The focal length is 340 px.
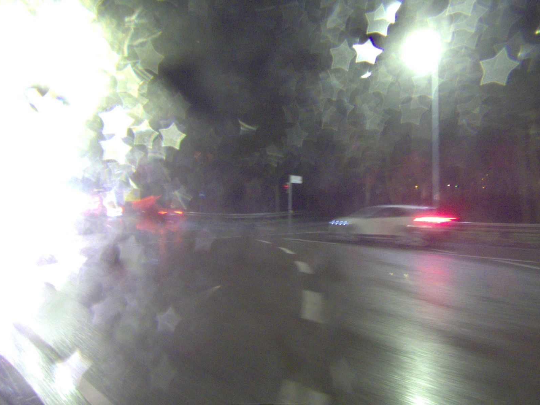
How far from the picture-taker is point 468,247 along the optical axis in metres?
10.6

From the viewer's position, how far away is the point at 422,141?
30.4m

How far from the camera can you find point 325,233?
716 inches

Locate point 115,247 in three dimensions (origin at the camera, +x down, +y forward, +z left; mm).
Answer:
(1577, 12223, 5597)

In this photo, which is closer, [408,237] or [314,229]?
[408,237]

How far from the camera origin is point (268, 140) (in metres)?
28.7

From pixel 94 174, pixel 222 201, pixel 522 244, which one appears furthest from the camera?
pixel 222 201

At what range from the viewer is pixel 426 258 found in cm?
918

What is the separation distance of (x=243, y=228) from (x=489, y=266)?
17.2 metres

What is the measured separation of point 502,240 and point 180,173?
38.2m

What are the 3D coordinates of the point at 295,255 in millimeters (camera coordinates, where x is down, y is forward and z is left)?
(1500, 9760, -742)

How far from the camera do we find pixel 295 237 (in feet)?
55.9

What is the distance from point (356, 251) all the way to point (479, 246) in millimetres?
5151

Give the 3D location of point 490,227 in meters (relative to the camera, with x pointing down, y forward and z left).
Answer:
(0.93, 12.91, -8.49)

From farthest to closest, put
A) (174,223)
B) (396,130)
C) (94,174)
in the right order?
(396,130), (174,223), (94,174)

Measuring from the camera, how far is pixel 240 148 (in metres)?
28.2

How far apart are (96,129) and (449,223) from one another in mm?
13263

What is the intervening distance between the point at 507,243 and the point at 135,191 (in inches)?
2209

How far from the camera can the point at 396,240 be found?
12005 mm

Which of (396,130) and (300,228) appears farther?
(396,130)

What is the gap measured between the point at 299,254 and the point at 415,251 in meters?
4.18

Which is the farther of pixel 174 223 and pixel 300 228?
pixel 174 223

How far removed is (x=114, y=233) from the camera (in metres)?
17.5
